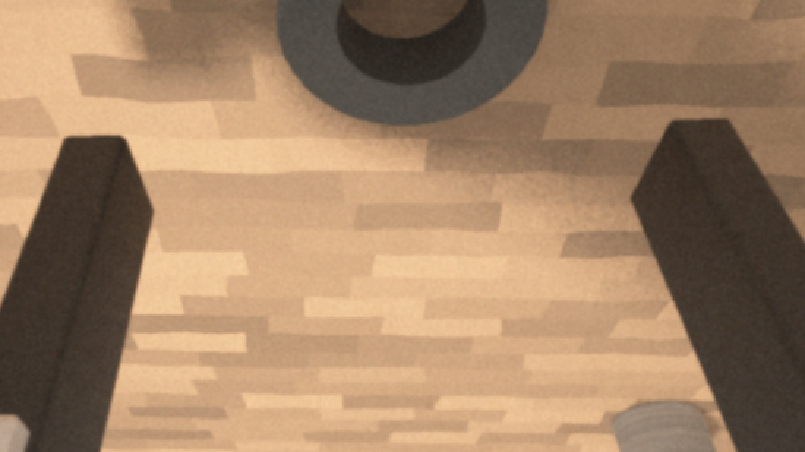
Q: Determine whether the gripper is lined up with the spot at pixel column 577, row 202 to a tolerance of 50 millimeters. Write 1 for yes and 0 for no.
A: 0
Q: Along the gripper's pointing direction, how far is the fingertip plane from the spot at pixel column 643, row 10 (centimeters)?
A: Roughly 5.1 centimeters ahead of the tips.
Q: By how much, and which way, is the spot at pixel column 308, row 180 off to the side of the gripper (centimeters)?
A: That's 1.9 centimeters left.
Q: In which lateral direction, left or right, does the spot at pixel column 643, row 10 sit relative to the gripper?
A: Right!
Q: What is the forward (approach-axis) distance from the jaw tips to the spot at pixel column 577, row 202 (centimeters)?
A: Looks like 4.7 centimeters.
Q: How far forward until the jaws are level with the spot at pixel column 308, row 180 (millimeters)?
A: 51 millimeters forward.
